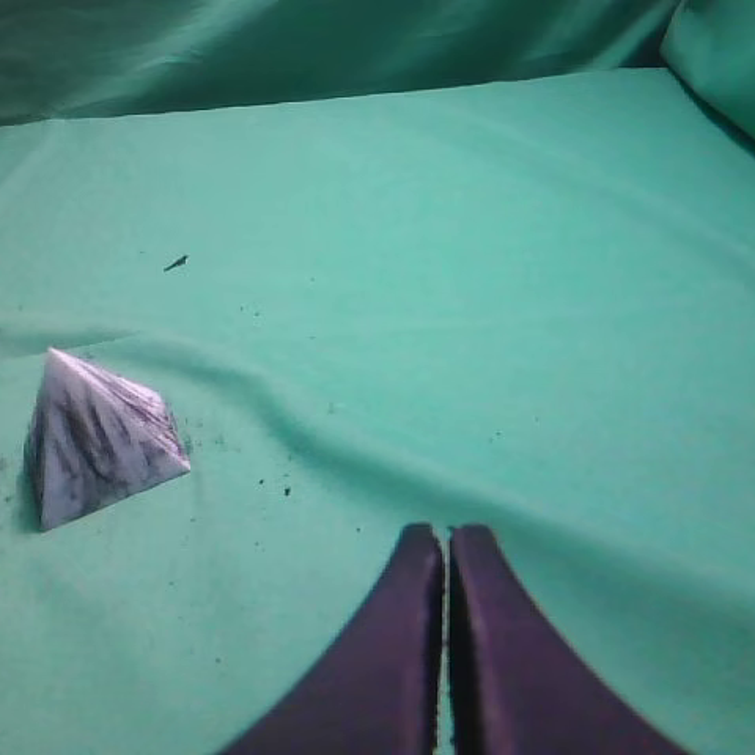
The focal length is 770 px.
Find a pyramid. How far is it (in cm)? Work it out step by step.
Position in the image: (101, 444)
Edge pixels: (59, 350), (118, 499)
Size in the image = sqrt((118 - 59)^2 + (499 - 350)^2) = 160 px
Physical size ≈ 6.5 cm
Depth = focal length * physical size / size in the image = 770 * 6.5 / 160 = 31.3 cm
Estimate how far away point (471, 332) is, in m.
0.40
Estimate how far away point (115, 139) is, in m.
0.66
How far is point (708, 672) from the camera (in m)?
0.25
